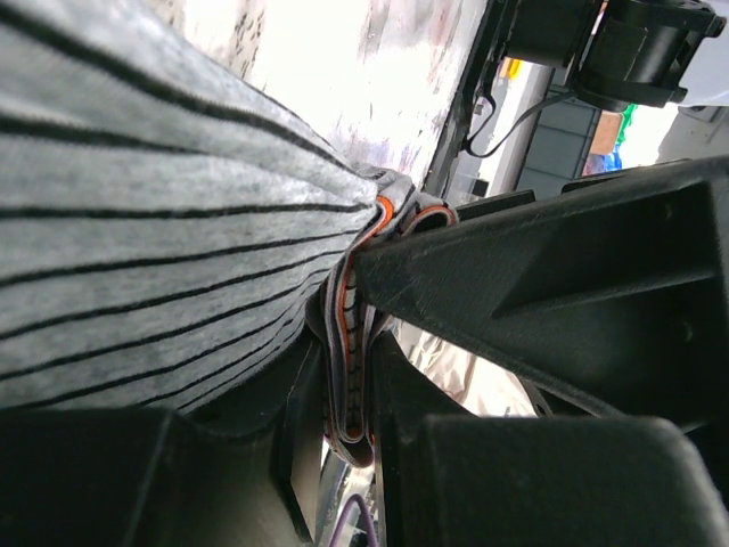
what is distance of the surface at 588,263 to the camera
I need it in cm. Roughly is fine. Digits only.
11
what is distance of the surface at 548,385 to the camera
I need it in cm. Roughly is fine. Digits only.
11
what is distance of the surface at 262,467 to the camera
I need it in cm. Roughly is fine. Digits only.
5
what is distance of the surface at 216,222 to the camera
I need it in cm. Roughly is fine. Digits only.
6
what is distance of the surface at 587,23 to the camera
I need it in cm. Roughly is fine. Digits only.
35
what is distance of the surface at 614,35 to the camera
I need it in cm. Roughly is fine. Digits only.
33
